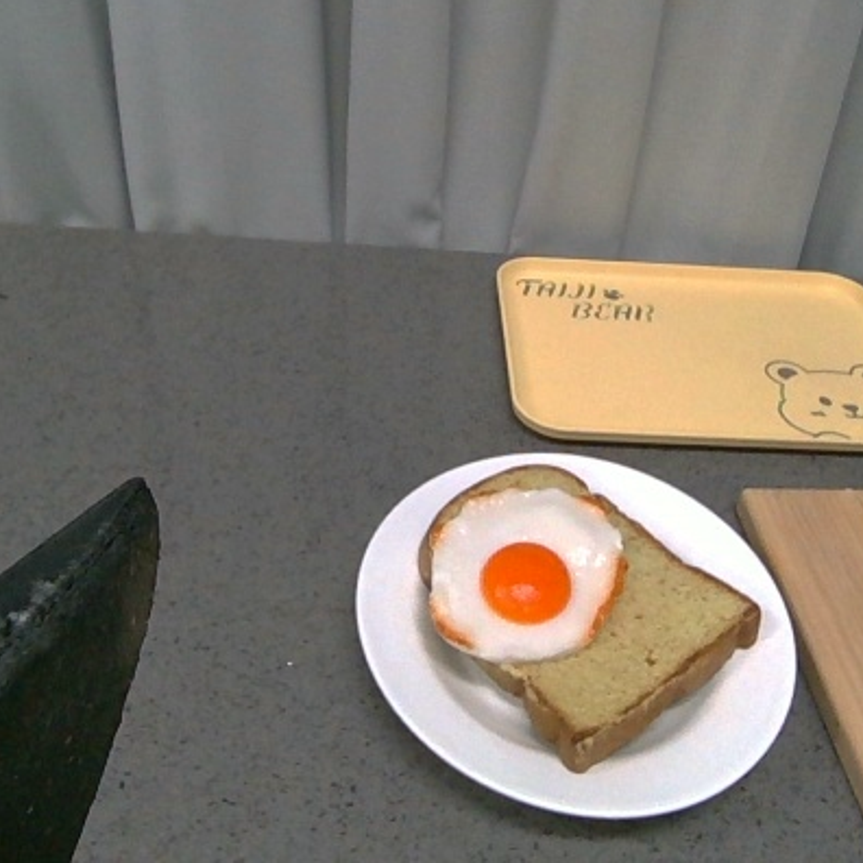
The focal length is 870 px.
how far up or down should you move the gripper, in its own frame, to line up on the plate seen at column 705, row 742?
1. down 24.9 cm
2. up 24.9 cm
1. down 24.9 cm
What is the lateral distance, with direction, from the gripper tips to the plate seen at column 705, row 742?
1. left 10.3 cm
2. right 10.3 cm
2. right 10.3 cm
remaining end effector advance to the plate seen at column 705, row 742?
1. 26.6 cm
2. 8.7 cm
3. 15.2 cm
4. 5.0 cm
3. 15.2 cm
